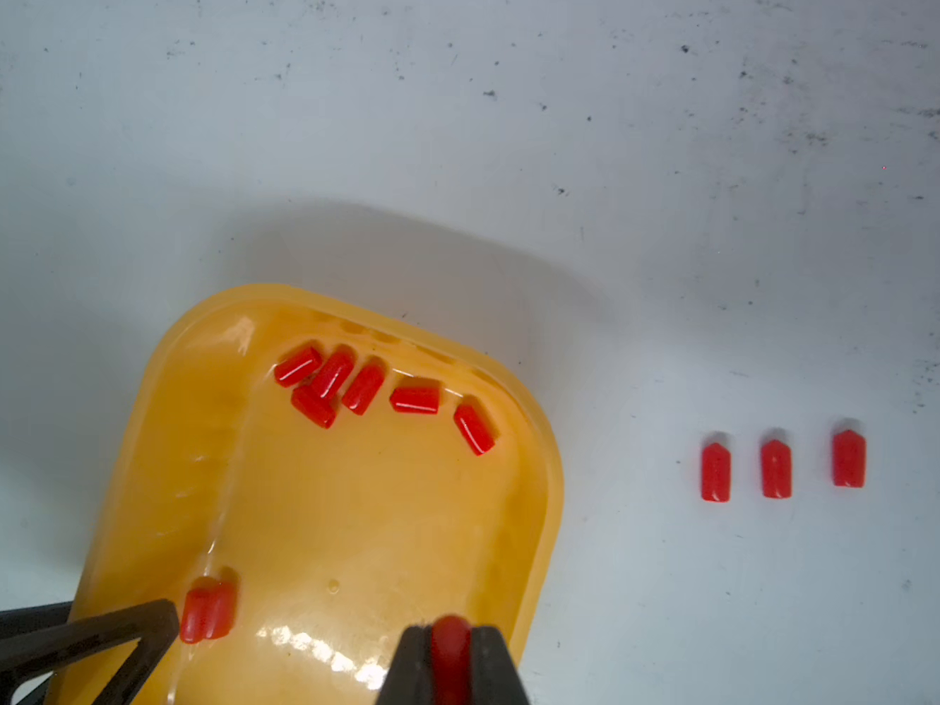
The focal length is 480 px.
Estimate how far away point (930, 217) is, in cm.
22.1
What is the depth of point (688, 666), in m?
0.225
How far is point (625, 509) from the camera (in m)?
0.228
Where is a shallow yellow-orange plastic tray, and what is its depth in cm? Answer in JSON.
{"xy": [369, 530], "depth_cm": 23.1}
